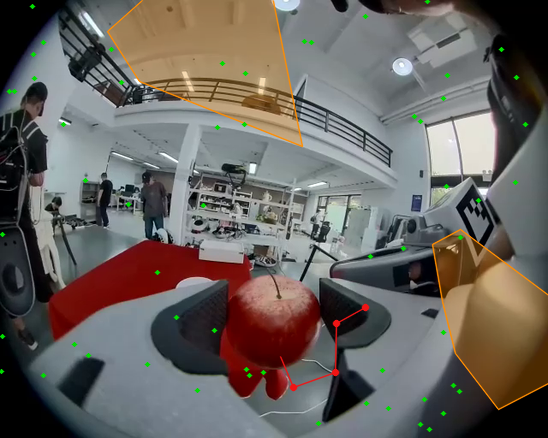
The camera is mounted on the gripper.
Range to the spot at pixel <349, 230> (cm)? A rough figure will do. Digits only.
433

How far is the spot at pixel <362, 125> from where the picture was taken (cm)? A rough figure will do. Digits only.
293

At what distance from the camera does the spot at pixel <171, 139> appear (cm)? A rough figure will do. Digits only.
283

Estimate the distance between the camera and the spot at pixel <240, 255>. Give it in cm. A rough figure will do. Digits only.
70

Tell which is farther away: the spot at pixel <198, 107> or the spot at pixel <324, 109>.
spot at pixel <324, 109>

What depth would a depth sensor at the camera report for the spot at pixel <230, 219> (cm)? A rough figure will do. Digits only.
228

